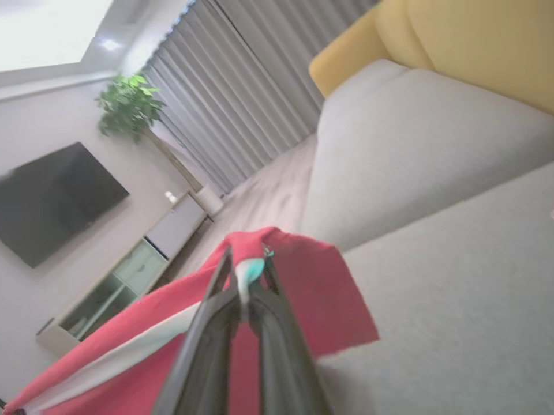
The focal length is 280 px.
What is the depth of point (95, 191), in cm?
274.3
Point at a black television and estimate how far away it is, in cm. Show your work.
Pixel: (38, 203)
Opposite edges: (19, 166), (73, 236)
Size in pixels = √((73 − 19)² + (236 − 166)²) = 88 px
Actual size ≈ 72.2 cm
Distance = focal length × actual size ÷ size in pixels = 280 × 72.2 ÷ 88 = 229.7 cm
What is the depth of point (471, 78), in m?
0.846
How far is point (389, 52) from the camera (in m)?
2.125
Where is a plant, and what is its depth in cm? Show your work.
Pixel: (128, 102)
Opposite edges: (105, 135), (148, 85)
Size in pixels = √((148 − 105)² + (135 − 85)²) = 66 px
Actual size ≈ 79.7 cm
Distance = focal length × actual size ÷ size in pixels = 280 × 79.7 ÷ 66 = 338.1 cm
